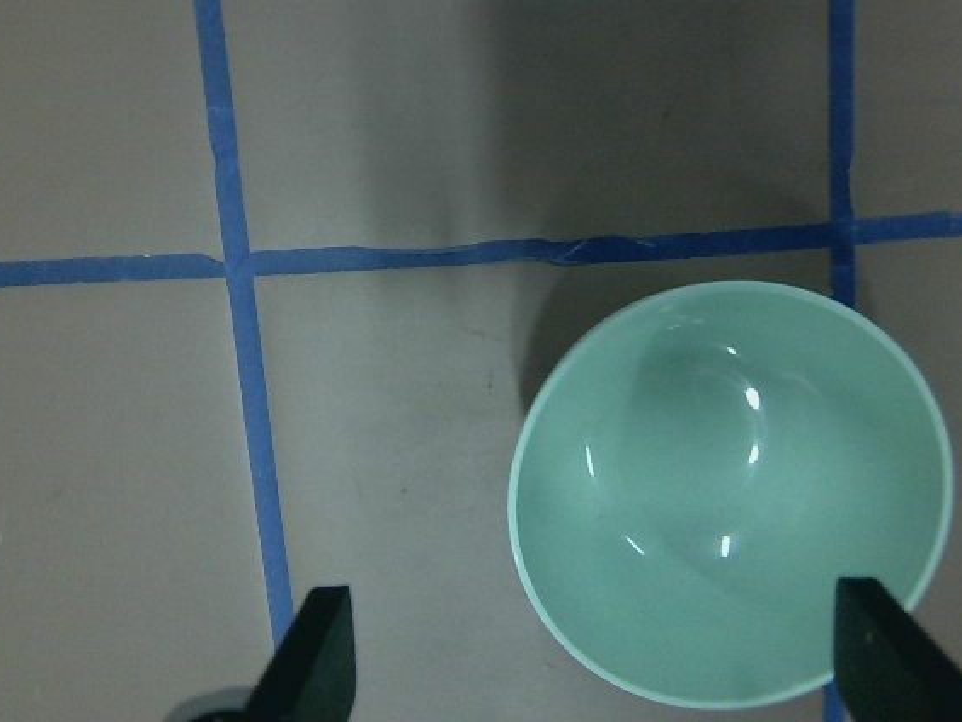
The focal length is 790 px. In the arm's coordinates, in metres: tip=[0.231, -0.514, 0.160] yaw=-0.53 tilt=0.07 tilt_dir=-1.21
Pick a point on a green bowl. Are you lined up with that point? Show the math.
Green bowl: pixel (736, 448)
Going straight down, the gripper lands at: (537, 392)
Offset right in the picture ≈ 0.081 m
Offset up in the picture ≈ -0.024 m
Picture right, in the arm's axes = (cos(yaw), sin(yaw)) = (cos(-0.53), sin(-0.53)) = (0.863, -0.506)
Picture up, in the arm's axes = (-sin(yaw), cos(yaw)) = (0.506, 0.863)
Move = offset right × picture right + offset up × picture up = 0.081 × (0.863, -0.506) + (-0.024) × (0.506, 0.863) = (0.058, -0.062) m
New position = tip + move = (0.231, -0.514) + (0.058, -0.062) = (0.289, -0.576) m
Length of the move = √(0.058² + (-0.062)²) = 0.085 m
Lined up (within 0.02 m)? 0.085 ≥ 0.02, so no
